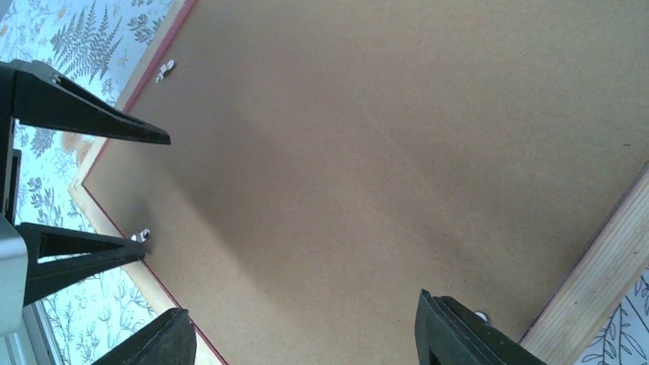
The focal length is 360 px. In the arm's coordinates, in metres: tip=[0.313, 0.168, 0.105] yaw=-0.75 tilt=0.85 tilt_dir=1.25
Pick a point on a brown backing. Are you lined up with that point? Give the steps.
Brown backing: at (405, 155)
Where the gripper would land if it went straight down: (386, 321)
Gap right in the image ≈ 0.016 m
Gap up in the image ≈ 0.081 m
Image right, in the arm's axes = (cos(yaw), sin(yaw)) = (cos(-0.75), sin(-0.75)) = (0.732, -0.682)
Image up, in the arm's axes = (-sin(yaw), cos(yaw)) = (0.682, 0.732)
Move = gap right · image right + gap up · image up = 0.016 · (0.732, -0.682) + 0.081 · (0.682, 0.732) = (0.067, 0.048) m
Target = tip + move = (0.313, 0.168) + (0.067, 0.048) = (0.380, 0.216) m
Distance to move = √(0.067² + 0.048²) = 0.082 m
Lined up (within 0.02 m)? 0.082 ≥ 0.02, so no
